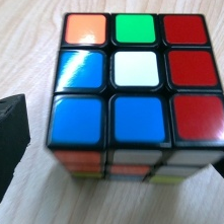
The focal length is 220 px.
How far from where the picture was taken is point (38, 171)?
11.6cm

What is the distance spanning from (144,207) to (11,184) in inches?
2.75

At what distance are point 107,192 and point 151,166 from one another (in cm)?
3.5

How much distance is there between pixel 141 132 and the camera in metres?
0.067

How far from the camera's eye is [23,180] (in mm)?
114

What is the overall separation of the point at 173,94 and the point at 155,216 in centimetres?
6.7

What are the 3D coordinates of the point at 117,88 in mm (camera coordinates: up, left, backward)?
(8, -2, -72)

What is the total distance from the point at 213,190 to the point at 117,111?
7.9cm

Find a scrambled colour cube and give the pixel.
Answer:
(136,77)

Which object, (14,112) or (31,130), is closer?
(14,112)

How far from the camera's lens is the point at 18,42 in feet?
0.504

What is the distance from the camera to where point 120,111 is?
69 mm

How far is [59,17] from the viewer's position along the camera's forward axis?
0.541ft

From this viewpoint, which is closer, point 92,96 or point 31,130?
point 92,96

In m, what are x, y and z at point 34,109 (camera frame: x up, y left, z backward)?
(0.001, 0.047, -0.131)

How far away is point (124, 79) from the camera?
2.89 inches

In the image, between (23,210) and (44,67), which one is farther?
(44,67)

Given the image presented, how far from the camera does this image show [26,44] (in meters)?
0.153
